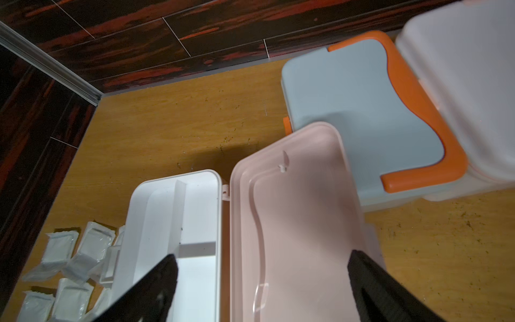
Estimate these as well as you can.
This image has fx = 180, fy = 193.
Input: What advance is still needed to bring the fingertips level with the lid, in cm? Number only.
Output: 8.4
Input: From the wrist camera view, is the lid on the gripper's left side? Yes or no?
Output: No
